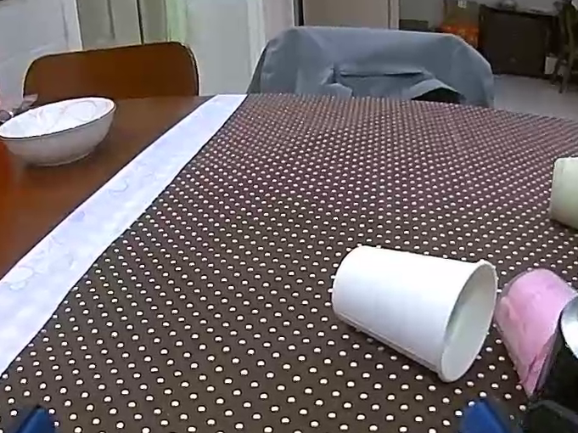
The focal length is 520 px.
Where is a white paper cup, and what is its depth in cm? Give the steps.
Pixel: (414, 310)
Opposite edges: (405, 357), (419, 254)
Span in the image = sqrt((419 - 405)^2 + (357 - 254)^2) = 104 px
Actual span ≈ 6.1 cm
Depth = focal length * actual span / span in the image = 520 * 6.1 / 104 = 30.5 cm
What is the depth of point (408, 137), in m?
0.656
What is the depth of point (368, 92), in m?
1.019
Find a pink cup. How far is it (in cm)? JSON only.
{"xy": [532, 331], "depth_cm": 27.1}
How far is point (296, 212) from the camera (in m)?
0.494
